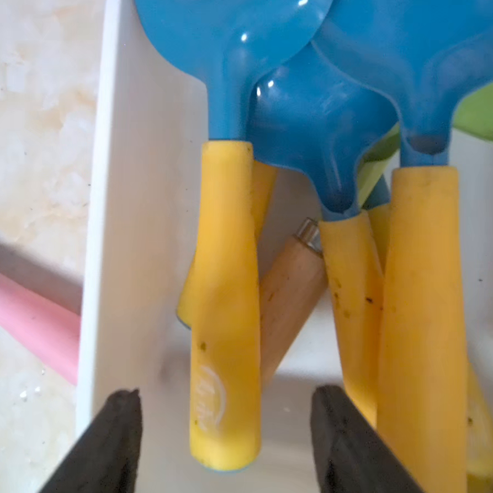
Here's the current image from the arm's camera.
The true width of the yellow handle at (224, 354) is 2.0 cm.
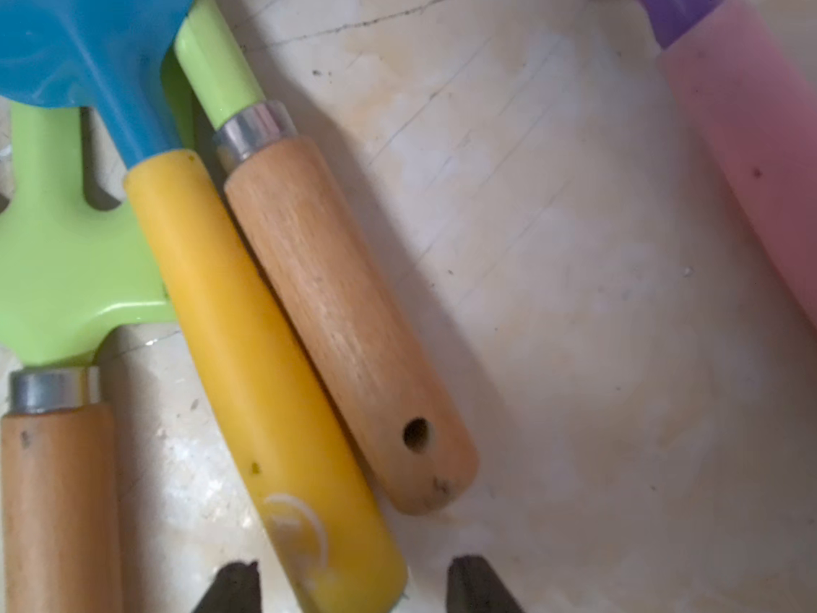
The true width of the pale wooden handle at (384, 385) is 2.1 cm.
